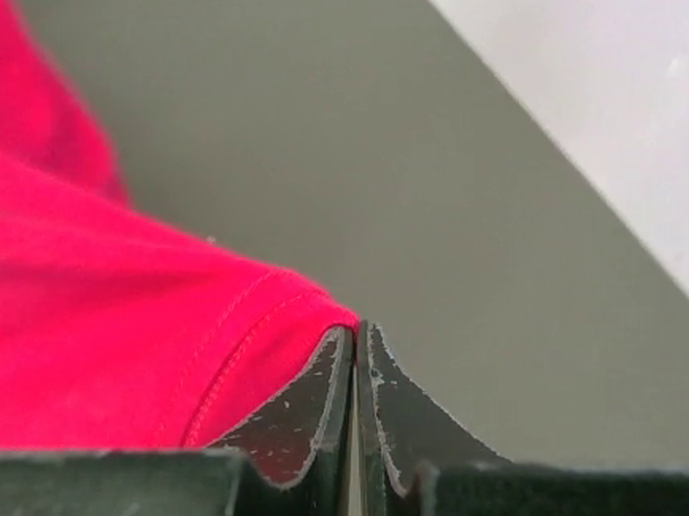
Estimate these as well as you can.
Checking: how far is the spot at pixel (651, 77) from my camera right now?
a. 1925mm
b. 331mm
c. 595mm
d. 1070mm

c

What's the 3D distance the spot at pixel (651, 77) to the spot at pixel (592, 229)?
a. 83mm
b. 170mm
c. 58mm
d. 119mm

b

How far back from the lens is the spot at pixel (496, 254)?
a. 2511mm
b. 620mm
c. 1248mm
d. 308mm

b

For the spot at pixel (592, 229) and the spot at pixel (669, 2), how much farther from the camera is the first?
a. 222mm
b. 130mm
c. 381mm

b

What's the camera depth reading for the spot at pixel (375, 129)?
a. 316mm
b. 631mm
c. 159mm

b

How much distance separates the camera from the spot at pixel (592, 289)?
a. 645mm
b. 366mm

a

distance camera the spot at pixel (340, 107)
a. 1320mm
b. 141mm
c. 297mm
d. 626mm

d

